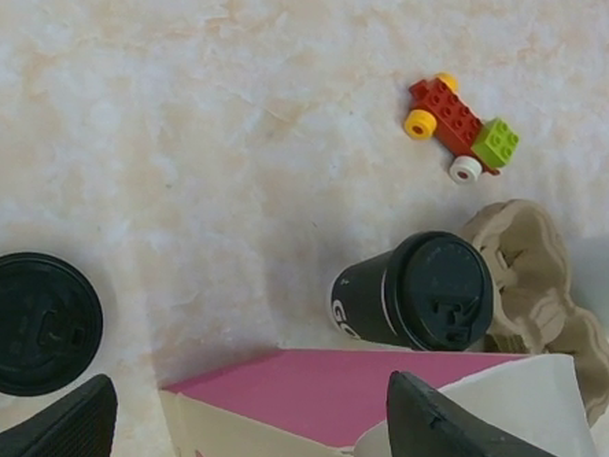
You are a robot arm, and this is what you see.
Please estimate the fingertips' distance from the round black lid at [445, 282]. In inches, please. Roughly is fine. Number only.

12

